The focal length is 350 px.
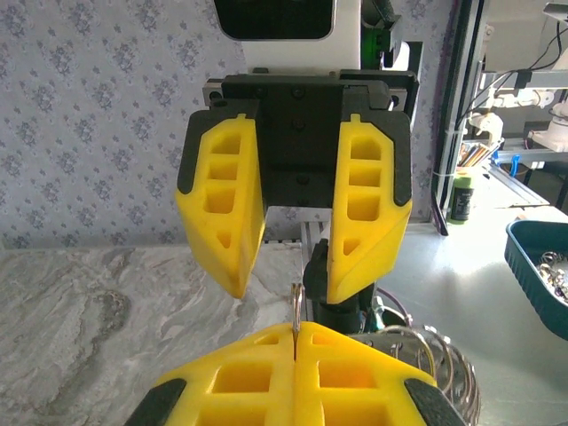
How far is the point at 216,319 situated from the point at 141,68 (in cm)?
47.1

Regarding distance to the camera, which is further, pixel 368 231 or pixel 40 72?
pixel 40 72

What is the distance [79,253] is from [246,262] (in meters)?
0.73

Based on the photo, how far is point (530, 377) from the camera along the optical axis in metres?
0.43

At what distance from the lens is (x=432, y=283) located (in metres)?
0.59

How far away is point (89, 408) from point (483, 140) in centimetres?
115.4

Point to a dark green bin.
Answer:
(537, 266)

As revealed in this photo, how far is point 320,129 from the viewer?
0.15 m

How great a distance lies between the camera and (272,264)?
25.97 inches

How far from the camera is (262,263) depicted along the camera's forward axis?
0.66 meters

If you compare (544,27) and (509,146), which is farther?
(509,146)

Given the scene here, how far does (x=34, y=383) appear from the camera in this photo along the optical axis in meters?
0.45

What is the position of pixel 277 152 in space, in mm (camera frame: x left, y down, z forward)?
(5, -29, 165)

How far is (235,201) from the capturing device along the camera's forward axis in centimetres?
11.7

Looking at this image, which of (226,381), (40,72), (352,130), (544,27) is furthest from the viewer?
(40,72)

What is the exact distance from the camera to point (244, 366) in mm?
71

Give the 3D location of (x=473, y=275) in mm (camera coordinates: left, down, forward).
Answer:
(-325, 109, 607)

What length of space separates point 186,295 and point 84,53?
1.552ft
